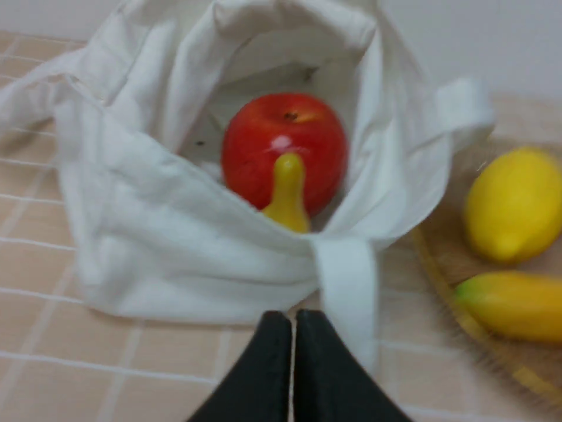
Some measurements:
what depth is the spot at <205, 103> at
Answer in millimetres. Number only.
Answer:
322
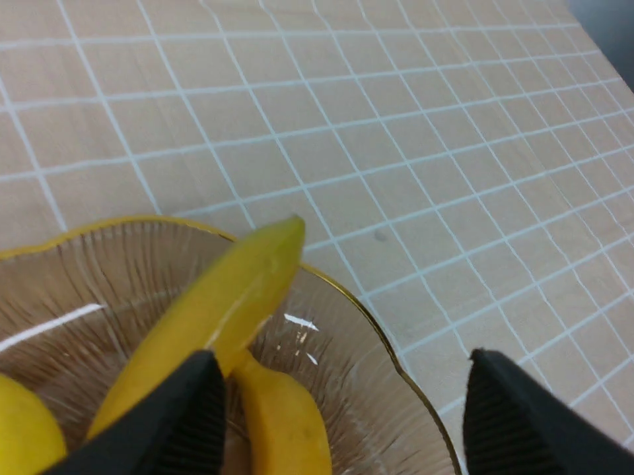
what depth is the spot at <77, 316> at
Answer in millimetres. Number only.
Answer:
242
